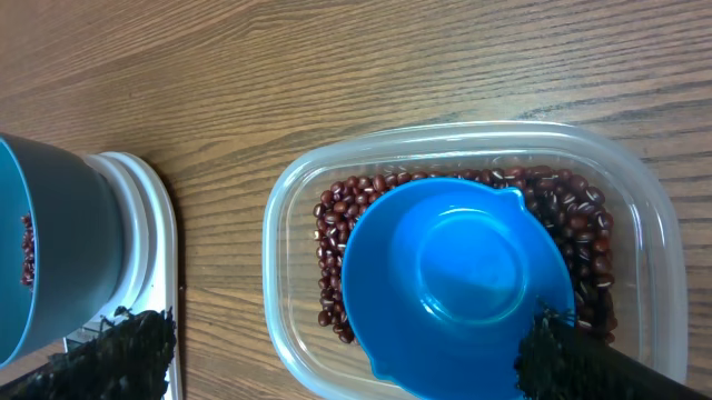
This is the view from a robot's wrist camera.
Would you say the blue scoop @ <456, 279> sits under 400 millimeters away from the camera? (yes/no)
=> yes
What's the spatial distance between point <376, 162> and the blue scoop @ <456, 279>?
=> My estimate is 6.8 centimeters.
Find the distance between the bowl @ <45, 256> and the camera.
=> Maybe 21.2 centimeters.
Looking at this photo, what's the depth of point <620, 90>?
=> I'd say 17.3 centimeters.
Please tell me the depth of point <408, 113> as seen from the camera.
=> Maybe 21.9 centimeters.
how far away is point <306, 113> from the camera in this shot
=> Estimated at 25.2 centimeters.
